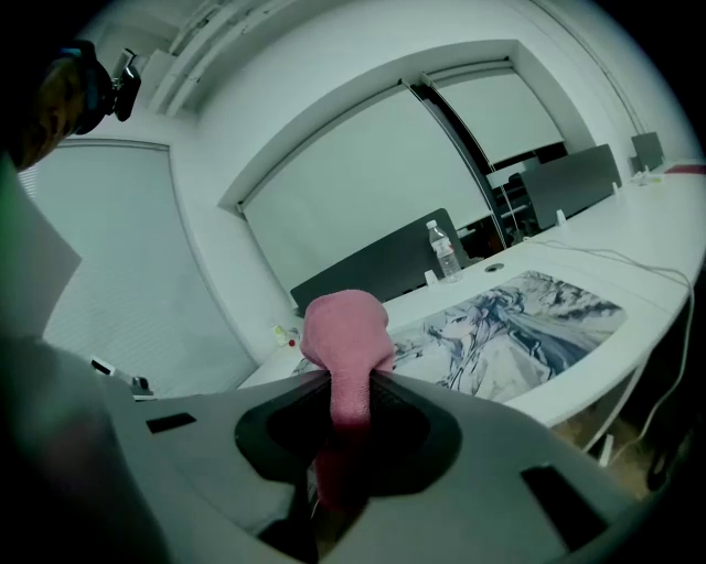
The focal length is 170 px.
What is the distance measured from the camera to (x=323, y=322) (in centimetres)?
11.4

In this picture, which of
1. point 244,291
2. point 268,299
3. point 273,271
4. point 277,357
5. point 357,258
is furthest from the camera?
point 273,271

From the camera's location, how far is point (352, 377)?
0.094m

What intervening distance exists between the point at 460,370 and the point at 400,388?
23.0 centimetres

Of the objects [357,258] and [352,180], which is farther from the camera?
[352,180]

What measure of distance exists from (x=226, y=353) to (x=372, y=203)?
1038mm

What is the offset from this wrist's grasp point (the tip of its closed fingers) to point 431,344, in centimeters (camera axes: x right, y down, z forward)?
(17.7, 7.4, 22.3)

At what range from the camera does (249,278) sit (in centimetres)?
93.8

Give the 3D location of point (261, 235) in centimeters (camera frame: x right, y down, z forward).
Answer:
(-60.5, -33.6, 101.2)

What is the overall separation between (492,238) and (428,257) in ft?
1.730

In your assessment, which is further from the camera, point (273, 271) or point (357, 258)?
point (273, 271)

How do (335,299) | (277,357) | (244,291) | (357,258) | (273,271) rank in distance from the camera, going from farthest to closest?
(273,271) > (244,291) > (277,357) > (357,258) > (335,299)

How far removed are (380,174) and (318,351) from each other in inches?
34.67

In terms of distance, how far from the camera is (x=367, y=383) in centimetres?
9.5

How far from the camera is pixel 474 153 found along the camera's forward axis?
626 mm

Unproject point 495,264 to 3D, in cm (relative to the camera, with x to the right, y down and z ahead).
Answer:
(49.4, -7.1, 47.1)

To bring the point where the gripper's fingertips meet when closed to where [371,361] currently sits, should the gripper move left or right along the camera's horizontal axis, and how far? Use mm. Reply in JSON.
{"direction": "right", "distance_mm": 19}

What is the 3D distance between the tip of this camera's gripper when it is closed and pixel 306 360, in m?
0.543

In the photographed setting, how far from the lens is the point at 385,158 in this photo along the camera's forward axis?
27.68 inches

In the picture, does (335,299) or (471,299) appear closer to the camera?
(335,299)

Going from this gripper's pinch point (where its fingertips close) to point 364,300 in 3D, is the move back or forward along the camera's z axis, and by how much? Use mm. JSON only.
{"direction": "forward", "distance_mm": 21}

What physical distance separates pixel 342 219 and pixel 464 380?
33.14 inches

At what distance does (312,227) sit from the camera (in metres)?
0.905

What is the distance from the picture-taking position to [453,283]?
53.4 cm

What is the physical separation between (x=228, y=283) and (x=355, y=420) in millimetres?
992

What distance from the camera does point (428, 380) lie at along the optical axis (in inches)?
9.76

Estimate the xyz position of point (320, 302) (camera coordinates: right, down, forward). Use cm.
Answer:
(-2.5, 1.3, 12.5)
